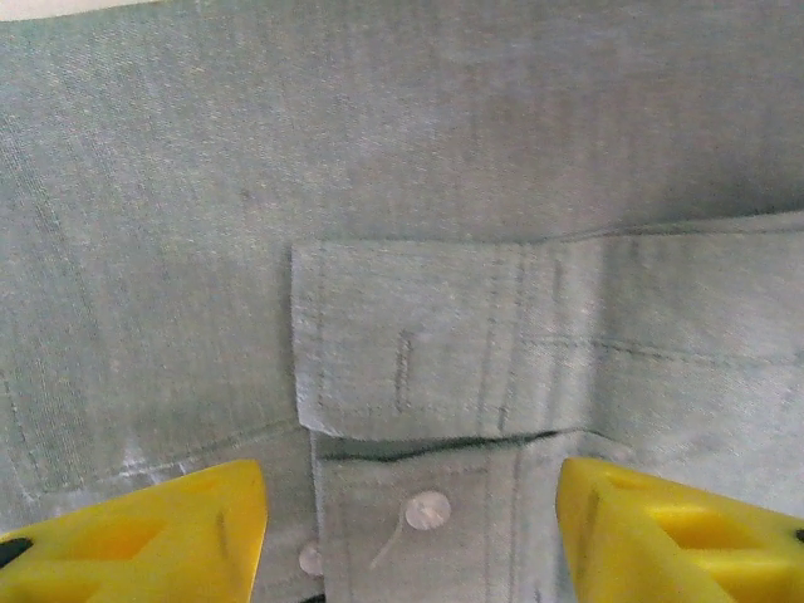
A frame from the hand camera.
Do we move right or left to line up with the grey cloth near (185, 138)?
Left

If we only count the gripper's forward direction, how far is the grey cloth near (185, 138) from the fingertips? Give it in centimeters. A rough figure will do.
4 cm

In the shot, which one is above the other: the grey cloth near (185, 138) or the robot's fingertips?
The grey cloth near (185, 138)

